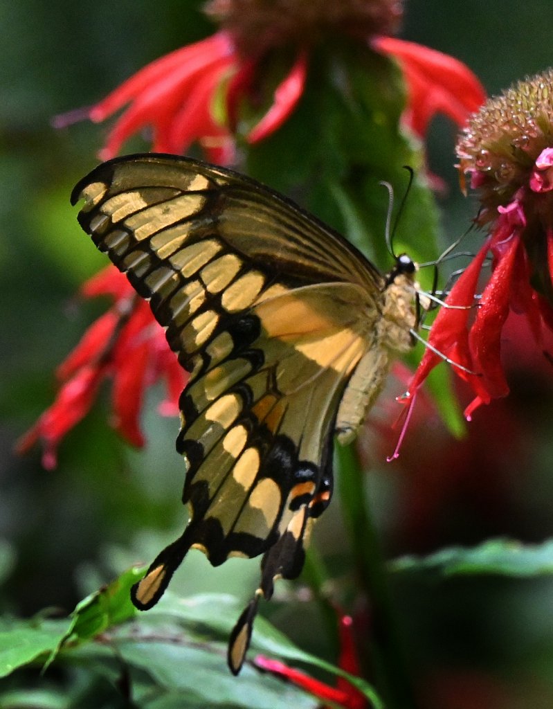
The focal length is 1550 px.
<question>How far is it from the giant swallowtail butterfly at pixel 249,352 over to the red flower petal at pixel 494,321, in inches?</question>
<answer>Approximately 1.5 inches</answer>
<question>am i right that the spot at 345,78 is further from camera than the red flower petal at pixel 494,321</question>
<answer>Yes</answer>
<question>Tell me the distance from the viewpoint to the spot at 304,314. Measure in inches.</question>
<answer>Approximately 8.5 inches</answer>
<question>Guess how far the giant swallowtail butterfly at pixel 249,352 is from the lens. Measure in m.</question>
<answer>Approximately 0.215 meters</answer>
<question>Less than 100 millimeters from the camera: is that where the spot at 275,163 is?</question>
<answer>No</answer>
